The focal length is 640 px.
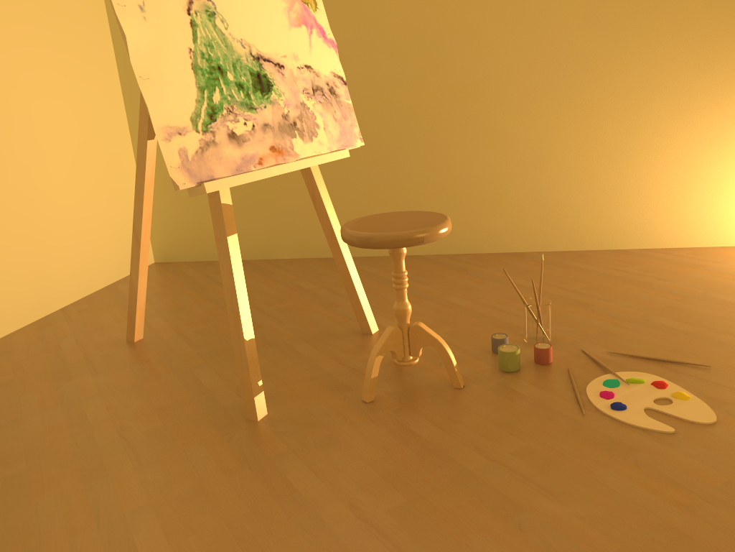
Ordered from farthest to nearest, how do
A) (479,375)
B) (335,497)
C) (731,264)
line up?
(731,264) > (479,375) > (335,497)

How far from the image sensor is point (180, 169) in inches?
68.9

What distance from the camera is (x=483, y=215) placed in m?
3.58

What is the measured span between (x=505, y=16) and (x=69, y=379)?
2.66 m

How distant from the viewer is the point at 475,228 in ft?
11.9

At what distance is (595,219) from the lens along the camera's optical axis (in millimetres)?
3443

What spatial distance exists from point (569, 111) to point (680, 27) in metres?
0.63

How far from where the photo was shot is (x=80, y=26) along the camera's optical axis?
3.56m

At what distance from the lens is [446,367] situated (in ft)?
6.73

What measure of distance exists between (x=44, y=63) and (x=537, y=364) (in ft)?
9.44

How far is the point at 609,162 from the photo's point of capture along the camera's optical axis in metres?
3.34

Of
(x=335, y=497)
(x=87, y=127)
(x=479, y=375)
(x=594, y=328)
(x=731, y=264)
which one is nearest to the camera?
(x=335, y=497)

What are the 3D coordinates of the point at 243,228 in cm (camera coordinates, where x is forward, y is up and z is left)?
(397, 29, 77)

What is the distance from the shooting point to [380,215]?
6.93 ft

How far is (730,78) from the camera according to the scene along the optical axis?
310 centimetres

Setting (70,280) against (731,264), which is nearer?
(731,264)

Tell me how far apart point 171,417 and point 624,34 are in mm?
2749

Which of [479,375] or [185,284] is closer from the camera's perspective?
[479,375]

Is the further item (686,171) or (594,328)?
(686,171)

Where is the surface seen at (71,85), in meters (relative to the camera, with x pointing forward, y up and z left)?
(3.48, 1.04, 1.62)

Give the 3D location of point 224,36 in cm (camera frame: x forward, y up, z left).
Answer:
(199, 75, 45)

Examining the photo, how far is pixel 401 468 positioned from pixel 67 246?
2.54 m

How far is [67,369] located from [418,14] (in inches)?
95.6
